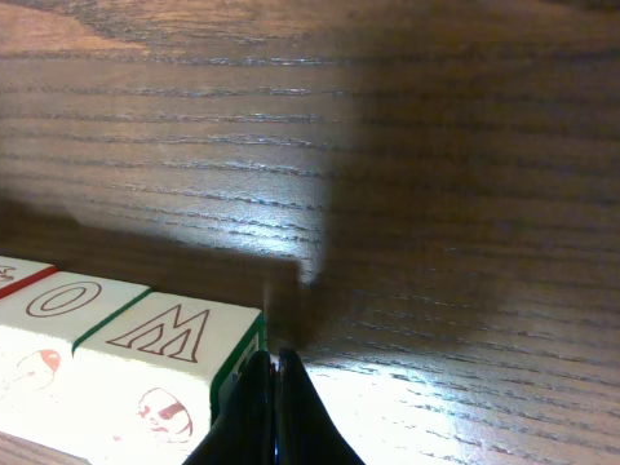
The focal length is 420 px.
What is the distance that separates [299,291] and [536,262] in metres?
0.049

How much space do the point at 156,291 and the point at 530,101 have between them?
3.66 inches

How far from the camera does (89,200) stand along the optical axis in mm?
104

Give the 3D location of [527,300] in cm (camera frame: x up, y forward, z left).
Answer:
(-1.3, 8.8, -4.3)

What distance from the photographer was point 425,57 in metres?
0.080

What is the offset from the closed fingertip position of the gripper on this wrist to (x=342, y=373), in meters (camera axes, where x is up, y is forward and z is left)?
(0.001, 0.007, -0.018)

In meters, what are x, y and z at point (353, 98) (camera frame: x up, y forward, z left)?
(0.027, 0.084, -0.008)

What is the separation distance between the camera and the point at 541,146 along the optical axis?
80 millimetres

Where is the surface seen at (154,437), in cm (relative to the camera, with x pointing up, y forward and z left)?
(-4.2, 8.3, 3.2)

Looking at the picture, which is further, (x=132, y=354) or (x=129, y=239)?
(x=129, y=239)

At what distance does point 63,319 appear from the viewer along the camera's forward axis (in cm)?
8.9

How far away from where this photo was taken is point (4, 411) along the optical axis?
0.298ft

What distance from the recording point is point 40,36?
0.095 meters

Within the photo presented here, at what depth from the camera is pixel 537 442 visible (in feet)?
0.314

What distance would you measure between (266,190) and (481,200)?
0.044 m

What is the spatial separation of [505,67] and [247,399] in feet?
0.241

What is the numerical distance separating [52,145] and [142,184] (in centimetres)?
2.8

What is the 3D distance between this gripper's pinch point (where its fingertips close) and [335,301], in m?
0.025

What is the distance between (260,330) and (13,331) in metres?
0.054

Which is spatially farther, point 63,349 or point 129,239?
point 129,239

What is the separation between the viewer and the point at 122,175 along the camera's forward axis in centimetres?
10.0

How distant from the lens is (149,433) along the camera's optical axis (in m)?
0.083

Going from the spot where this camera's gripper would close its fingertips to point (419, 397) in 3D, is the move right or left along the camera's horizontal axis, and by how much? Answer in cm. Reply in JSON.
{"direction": "right", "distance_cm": 3.5}
